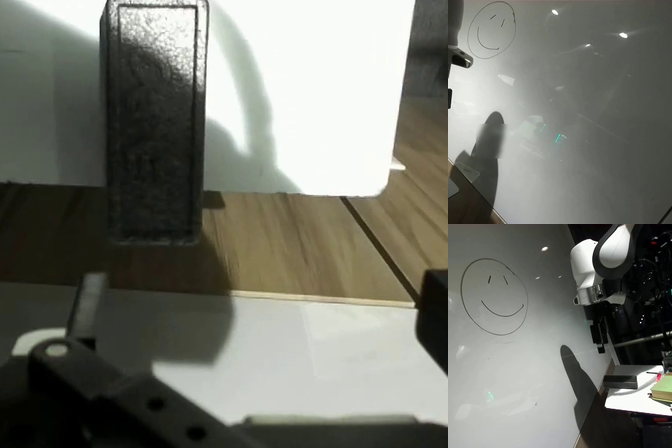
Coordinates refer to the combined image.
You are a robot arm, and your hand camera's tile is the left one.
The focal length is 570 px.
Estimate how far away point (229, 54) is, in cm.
30.0
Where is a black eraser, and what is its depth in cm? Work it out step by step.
Position in the image: (156, 119)
Edges: (105, 119), (205, 119)
Size in the image = 205 - 105 = 100 px
Actual size: about 4.8 cm
Depth = focal length * actual size / size in the image = 570 * 4.8 / 100 = 27.4 cm
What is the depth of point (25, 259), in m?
0.55
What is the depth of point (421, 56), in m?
1.22
